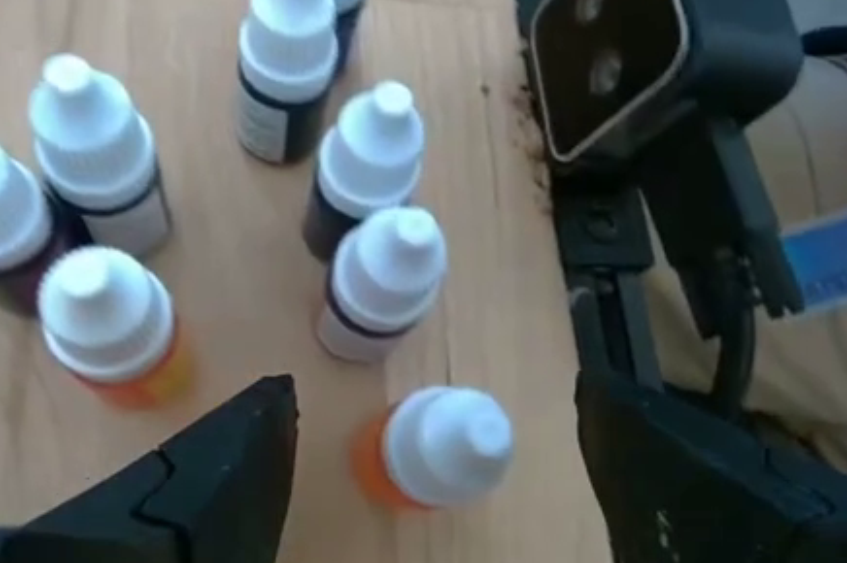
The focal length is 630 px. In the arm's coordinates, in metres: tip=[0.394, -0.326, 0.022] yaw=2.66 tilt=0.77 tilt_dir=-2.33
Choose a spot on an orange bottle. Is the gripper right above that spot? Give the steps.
Orange bottle: at (432, 451)
Spot straight below the gripper: (398, 407)
Gap right in the image ≈ -0.007 m (measured in the arm's xy plane; from this camera angle, the point appears right of the landing spot)
Gap up in the image ≈ -0.013 m
Image right, in the arm's axes = (cos(yaw), sin(yaw)) = (cos(2.66), sin(2.66)) = (-0.886, 0.463)
Image up, in the arm's axes = (-sin(yaw), cos(yaw)) = (-0.463, -0.886)
Move = gap right × image right + gap up × image up = -0.007 × (-0.886, 0.463) + (-0.013) × (-0.463, -0.886) = (0.012, 0.008) m
Goal = tip + move = (0.394, -0.326) + (0.012, 0.008) = (0.406, -0.318) m
Distance to move = √(0.012² + 0.008²) = 0.014 m
Lined up (within 0.02 m)? 0.014 < 0.02, so yes
